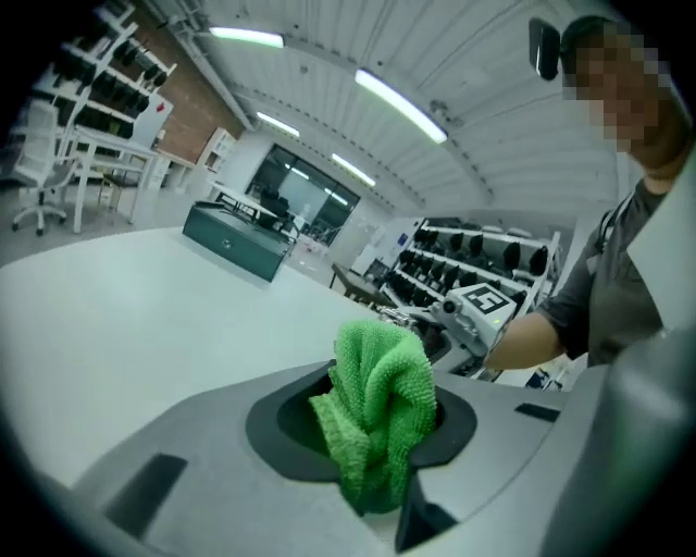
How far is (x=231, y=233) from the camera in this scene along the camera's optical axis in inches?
11.48

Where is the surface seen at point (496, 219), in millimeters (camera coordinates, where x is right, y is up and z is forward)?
(2340, 988, 2154)

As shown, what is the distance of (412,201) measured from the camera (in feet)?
12.330

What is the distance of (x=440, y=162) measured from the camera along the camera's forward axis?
217.8cm

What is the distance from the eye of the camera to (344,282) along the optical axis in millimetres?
1498

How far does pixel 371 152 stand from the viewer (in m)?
3.074

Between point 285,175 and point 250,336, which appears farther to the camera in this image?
point 285,175

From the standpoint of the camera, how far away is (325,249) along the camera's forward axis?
201.78 inches

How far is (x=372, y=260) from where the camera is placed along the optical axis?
5305 mm

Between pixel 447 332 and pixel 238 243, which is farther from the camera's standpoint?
pixel 238 243

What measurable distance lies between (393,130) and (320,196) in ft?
10.876

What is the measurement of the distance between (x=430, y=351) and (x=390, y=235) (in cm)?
560.9

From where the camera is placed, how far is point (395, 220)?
5.408 metres

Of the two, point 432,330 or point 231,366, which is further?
point 432,330

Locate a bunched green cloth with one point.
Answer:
(375, 419)

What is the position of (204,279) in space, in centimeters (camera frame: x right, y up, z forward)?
(-24.4, -0.1, 21.3)

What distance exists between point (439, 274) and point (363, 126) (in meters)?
2.870

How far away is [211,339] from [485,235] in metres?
2.127
